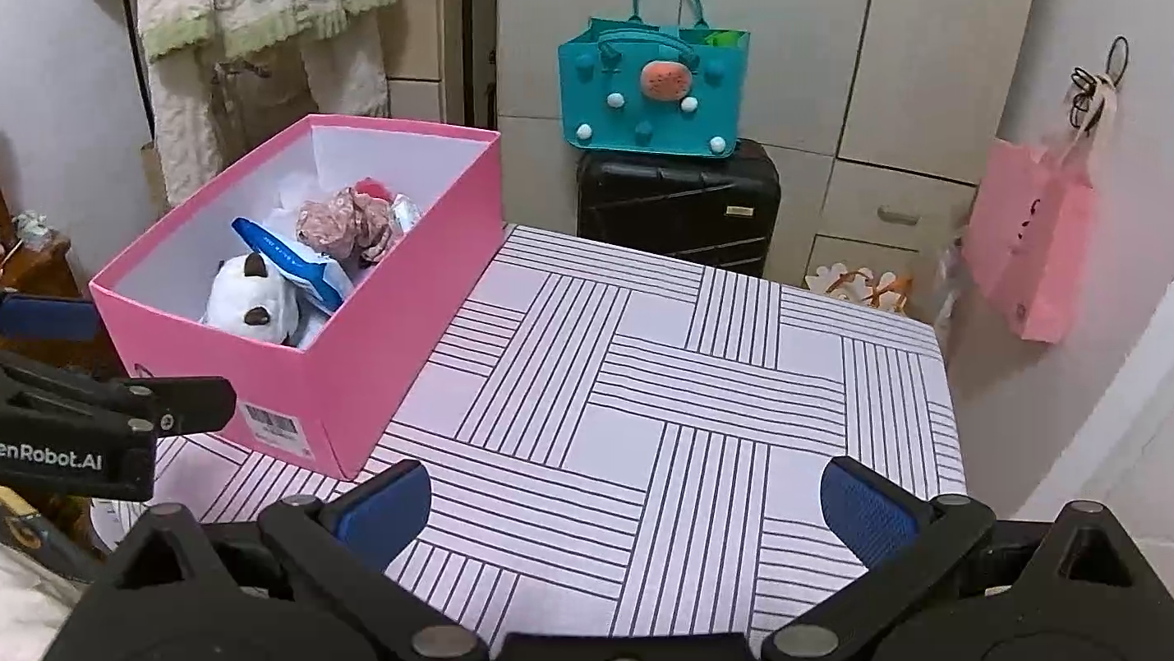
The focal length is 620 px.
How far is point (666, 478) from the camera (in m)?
0.371
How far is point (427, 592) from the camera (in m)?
0.294
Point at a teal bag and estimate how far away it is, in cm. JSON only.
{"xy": [643, 88], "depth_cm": 92.9}
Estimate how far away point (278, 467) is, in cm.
34.0
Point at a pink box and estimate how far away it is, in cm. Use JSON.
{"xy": [338, 389], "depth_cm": 30.7}
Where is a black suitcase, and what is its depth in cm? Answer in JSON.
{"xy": [707, 210], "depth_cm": 104.2}
